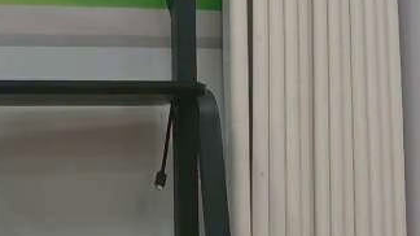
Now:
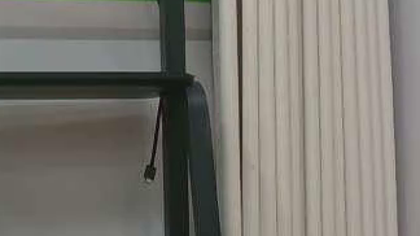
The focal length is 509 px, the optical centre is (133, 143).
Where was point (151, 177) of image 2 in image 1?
[161, 183]
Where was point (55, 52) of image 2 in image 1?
[67, 59]
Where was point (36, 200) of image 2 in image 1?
[48, 205]
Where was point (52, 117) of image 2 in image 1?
[64, 123]
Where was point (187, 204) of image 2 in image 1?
[197, 210]
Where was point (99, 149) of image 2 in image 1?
[110, 155]
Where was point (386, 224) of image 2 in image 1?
[396, 232]
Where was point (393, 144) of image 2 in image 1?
[403, 152]
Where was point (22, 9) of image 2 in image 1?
[35, 17]
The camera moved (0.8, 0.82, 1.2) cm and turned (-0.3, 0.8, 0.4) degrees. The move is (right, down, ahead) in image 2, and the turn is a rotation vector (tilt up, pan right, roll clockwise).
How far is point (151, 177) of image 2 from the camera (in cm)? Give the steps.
Match in image 1: (161, 183)
Lens distortion: small
With the camera's turn undone = (161, 183) rotated by (0.3, -0.8, -0.4) degrees = (154, 180)
Shift in x = 154 - 151 = 3 px, too small to triangulate
Depth: about 96.6 cm
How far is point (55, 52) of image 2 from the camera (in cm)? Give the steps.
Match in image 1: (67, 59)
Lens distortion: small
With the camera's turn undone = (67, 59) rotated by (0.3, -0.8, -0.4) degrees = (59, 57)
Shift in y = 57 - 52 = 5 px, too small to triangulate
Depth: about 107.5 cm
